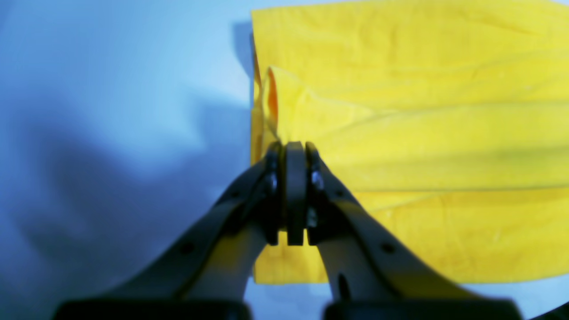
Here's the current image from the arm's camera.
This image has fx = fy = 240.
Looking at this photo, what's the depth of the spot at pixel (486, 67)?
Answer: 7.1 in
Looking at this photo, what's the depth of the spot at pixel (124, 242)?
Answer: 7.7 in
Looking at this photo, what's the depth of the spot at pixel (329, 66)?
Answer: 7.1 in
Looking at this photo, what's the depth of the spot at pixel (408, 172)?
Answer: 6.6 in
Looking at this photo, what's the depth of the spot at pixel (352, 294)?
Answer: 2.8 in
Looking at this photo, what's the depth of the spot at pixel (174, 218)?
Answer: 7.4 in
